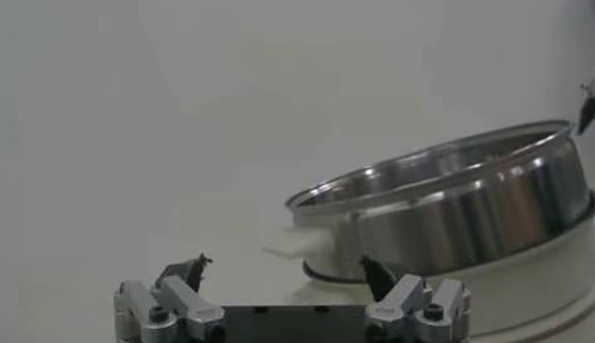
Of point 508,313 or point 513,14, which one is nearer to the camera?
point 508,313

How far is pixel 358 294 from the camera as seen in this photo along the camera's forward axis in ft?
1.18

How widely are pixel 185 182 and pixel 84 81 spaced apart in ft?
0.76

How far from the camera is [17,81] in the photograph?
0.61m

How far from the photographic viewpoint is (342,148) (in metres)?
0.79

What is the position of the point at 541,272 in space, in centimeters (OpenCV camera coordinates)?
(18.1, 7.5, 32.5)

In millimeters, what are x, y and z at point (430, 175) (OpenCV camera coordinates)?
(171, 5, 558)

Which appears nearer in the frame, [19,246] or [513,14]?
[19,246]

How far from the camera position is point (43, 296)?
630 millimetres

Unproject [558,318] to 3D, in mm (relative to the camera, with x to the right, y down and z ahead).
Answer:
(197, 111, 331)

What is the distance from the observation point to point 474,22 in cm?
88.7

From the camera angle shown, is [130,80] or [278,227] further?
[278,227]

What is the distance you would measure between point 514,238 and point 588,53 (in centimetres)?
89.1

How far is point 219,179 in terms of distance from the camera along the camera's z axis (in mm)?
715

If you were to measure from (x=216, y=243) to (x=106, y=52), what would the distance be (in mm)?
367

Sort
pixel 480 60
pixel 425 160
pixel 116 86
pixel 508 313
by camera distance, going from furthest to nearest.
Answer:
pixel 480 60
pixel 116 86
pixel 425 160
pixel 508 313

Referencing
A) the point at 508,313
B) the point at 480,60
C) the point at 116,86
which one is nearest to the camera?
the point at 508,313

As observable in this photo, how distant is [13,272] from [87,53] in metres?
0.37

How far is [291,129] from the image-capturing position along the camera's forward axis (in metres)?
0.76

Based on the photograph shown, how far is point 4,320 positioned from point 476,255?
68.5 centimetres

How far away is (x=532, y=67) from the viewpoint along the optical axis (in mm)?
936

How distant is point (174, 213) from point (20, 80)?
320 millimetres

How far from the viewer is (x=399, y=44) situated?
82.8 cm
